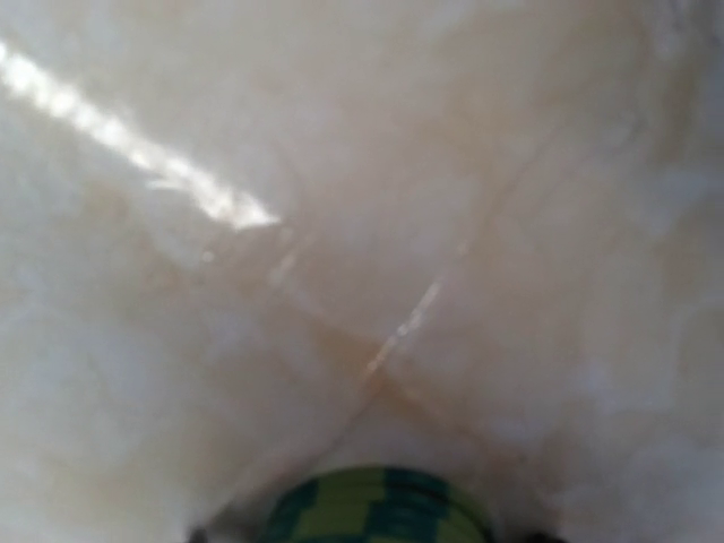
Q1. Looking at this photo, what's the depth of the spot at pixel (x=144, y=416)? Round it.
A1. 3 in, roughly.

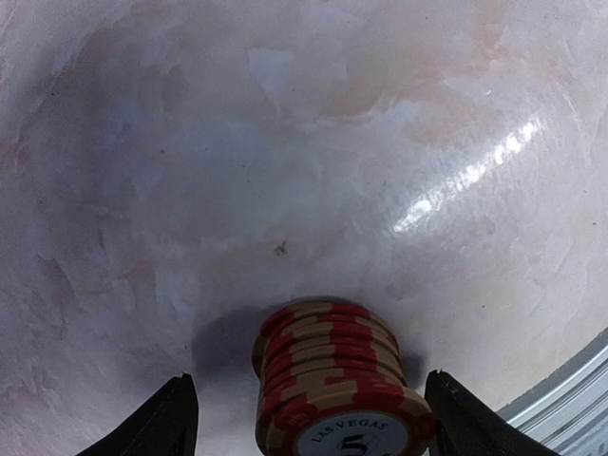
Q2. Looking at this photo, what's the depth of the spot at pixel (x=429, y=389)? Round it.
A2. 4 in, roughly.

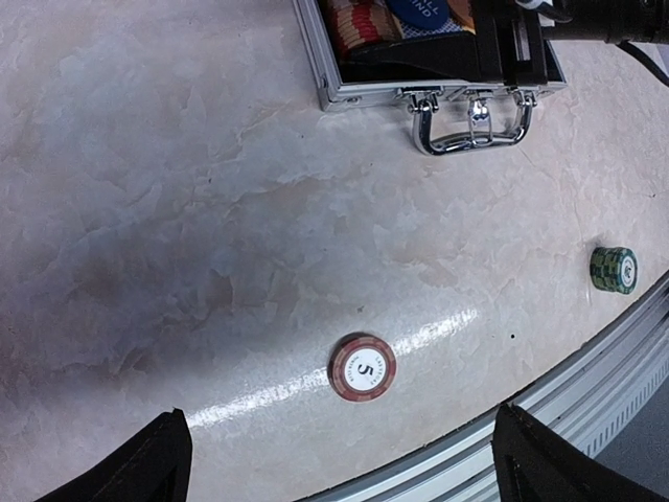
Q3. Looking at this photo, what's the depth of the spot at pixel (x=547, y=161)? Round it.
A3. 11 in, roughly.

